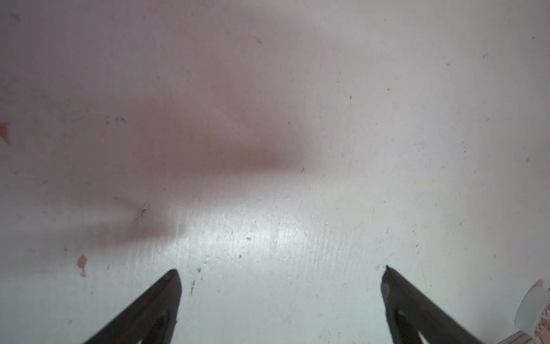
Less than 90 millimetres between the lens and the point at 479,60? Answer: No.
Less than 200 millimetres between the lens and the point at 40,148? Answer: Yes.
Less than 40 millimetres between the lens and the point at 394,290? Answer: No.
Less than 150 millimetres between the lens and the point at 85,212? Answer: Yes.
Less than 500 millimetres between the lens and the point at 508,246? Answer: Yes.
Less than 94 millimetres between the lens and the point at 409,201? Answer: No.
